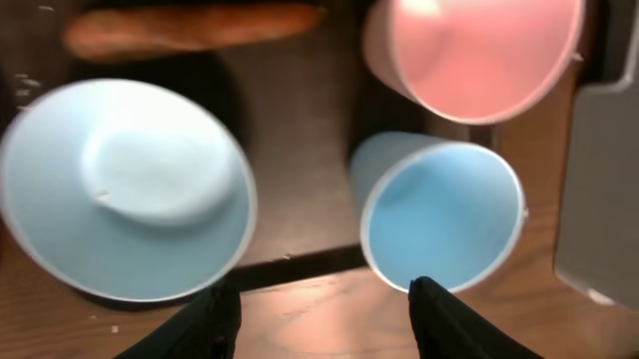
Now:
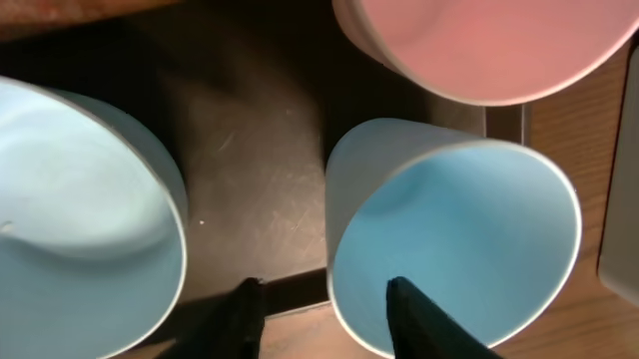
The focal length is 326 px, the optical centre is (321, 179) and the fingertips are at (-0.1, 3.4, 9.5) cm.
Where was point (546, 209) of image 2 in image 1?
[500, 195]
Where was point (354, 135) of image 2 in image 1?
[370, 142]
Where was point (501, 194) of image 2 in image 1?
[474, 186]
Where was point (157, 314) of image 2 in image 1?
[214, 272]
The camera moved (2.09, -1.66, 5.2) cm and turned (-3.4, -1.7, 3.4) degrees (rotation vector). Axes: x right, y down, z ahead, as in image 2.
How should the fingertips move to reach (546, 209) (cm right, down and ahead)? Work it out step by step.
In image 1: (500, 195)
Lens distortion: small
With the camera's turn undone = (500, 195) rotated by (3.4, 1.7, -3.4) degrees = (513, 165)
Parallax in y = 165 − 209 = -44 px
Pixels from centre = 165 − 179 = -14 px
Depth = (focal length × move down − pixels from centre × move ahead) / parallax = (326 × (-1.66) − (-14) × 5.2) / (-44) = (-541.16 − (-72.8)) / (-44) = -468.36 / (-44) = 10.6 cm
Right of the camera = (x − centre x) × depth / focal length = (546 − 321) × 10.6 / 326 = 7.3 cm
Down from the camera = (y − centre y) × depth / focal length = (209 − 179) × 10.6 / 326 = 1.0 cm
From the fingertips = (right, down, depth) − fingertips = (7.3, 1.0, 10.6) − (-0.1, 3.4, 9.5) = (7.4, -2.4, 1.1) cm
Between the fingers? no
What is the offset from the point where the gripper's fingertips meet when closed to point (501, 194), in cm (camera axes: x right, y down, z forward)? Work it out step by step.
In image 1: (474, 186)
Lens distortion: small
With the camera's turn undone = (474, 186) rotated by (3.4, 1.7, -3.4) degrees = (486, 157)
Parallax in y = 157 − 194 = -37 px
Pixels from centre = 157 − 179 = -22 px
Depth = (focal length × move down − pixels from centre × move ahead) / parallax = (326 × (-1.66) − (-22) × 5.2) / (-37) = (-541.16 − (-114.4)) / (-37) = -426.76 / (-37) = 11.5 cm
Right of the camera = (x − centre x) × depth / focal length = (501 − 321) × 11.5 / 326 = 6.3 cm
Down from the camera = (y − centre y) × depth / focal length = (194 − 179) × 11.5 / 326 = 0.5 cm
From the fingertips = (right, down, depth) − fingertips = (6.3, 0.5, 11.5) − (-0.1, 3.4, 9.5) = (6.4, -2.9, 2.0) cm
Between the fingers? no
